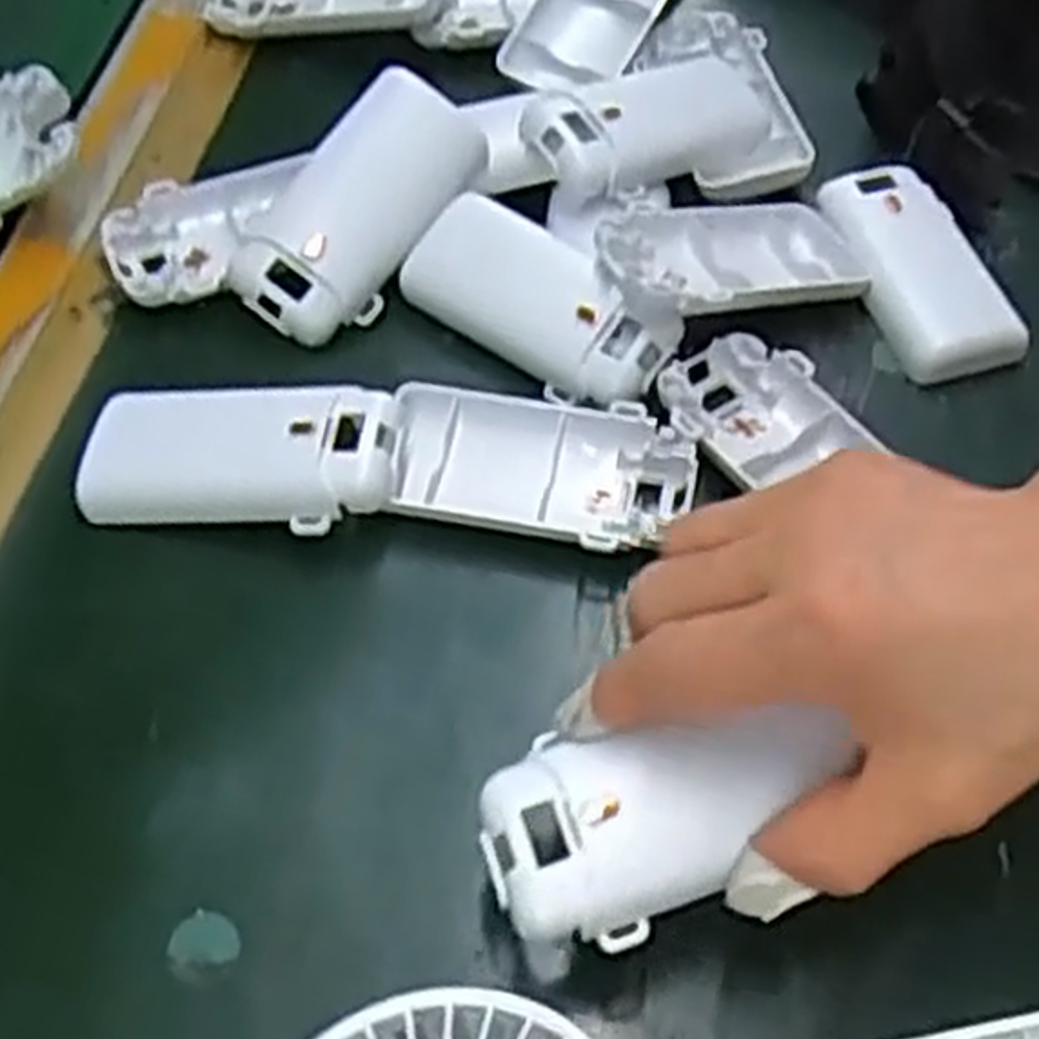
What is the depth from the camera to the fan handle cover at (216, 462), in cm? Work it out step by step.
Edge pixels: (79, 462), (393, 462)
Physical size parallel to the image plane ≈ 9.3 cm
Size in pixels = 393 - 79 = 314 px
Focal length ≈ 1330 px
Depth = focal length * physical size / size in pixels = 1330 * 9.3 / 314 = 39.4 cm
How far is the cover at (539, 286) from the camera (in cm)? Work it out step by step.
Edge pixels: (420, 238), (657, 379)
Physical size parallel to the image plane ≈ 9.0 cm
Size in pixels = sqrt((657 - 420)^2 + (379 - 238)^2) = 276 px
Depth = focal length * physical size / size in pixels = 1330 * 9.0 / 276 = 43.4 cm
